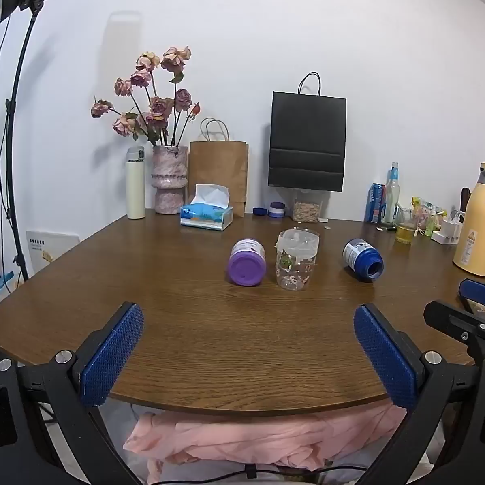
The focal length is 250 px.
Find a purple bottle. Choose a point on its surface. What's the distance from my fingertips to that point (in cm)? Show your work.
Where the fingertips would meet: at (246, 297), depth ~ 13.1 cm
Purple bottle: at (246, 262), depth ~ 40.4 cm
Ahead = object depth - fingertip depth = 40.4 - 13.1 = 27.3 cm
Right of the fingertips ~ 0.0 cm
Down from the fingertips ~ 1.5 cm
Total distance = sqrt(ahead**2 + right**2 + down**2) = sqrt(27.3**2 + 0.0**2 + 1.5**2) = 27.3 cm
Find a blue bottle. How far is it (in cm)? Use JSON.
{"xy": [363, 258], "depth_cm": 44.2}
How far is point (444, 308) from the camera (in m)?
0.118
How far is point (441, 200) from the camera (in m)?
0.933
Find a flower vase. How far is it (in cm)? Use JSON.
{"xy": [169, 178], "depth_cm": 79.8}
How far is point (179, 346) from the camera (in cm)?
26.6
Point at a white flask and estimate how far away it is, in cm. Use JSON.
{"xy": [135, 183], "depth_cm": 73.4}
